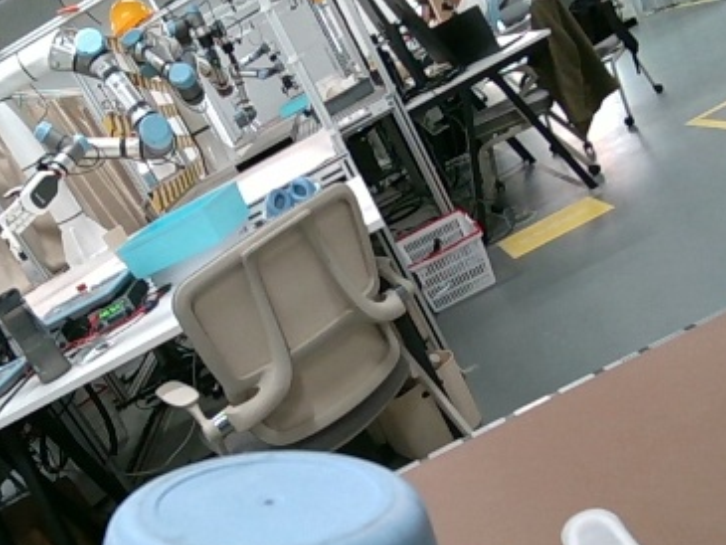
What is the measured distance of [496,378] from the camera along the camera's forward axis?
2.342 meters

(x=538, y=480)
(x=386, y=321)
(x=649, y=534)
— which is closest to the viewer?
(x=649, y=534)

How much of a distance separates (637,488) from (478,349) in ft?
7.032

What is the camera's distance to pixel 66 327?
198.6cm

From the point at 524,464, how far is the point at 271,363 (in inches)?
38.31

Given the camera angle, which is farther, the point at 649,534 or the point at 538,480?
the point at 538,480

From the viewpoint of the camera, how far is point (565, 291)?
267.6 centimetres

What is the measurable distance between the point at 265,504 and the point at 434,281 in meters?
3.006

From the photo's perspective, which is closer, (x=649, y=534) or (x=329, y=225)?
(x=649, y=534)

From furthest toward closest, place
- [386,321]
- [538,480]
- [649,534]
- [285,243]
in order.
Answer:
[386,321] → [285,243] → [538,480] → [649,534]

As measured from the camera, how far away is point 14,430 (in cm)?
201.0

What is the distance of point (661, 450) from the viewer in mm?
489

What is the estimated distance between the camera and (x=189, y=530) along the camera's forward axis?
0.367 feet

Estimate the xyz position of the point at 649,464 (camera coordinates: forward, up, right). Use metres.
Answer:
(0.484, -0.121, 0.180)

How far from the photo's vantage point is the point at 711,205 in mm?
2738

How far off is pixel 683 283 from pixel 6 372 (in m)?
1.936

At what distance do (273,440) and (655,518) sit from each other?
3.867 ft

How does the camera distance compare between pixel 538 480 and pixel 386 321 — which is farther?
pixel 386 321

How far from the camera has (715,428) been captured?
1.588 ft

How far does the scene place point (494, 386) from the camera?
2.309 meters

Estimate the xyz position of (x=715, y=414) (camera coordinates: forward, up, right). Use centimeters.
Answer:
(49.8, -9.2, 22.7)

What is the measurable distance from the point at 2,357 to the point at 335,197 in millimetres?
1323

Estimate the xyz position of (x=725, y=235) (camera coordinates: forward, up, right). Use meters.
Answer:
(2.481, 0.114, 1.143)
